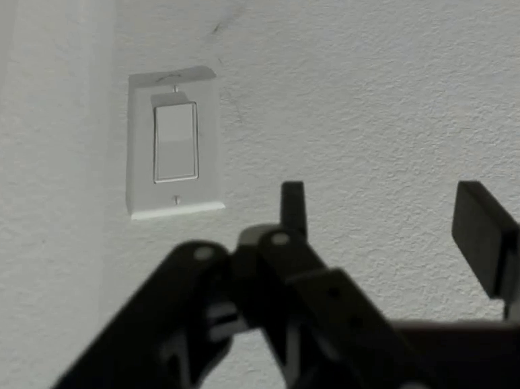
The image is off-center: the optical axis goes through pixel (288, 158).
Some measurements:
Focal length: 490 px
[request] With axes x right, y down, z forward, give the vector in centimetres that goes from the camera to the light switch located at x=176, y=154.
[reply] (-8.5, -0.3, 37.2)
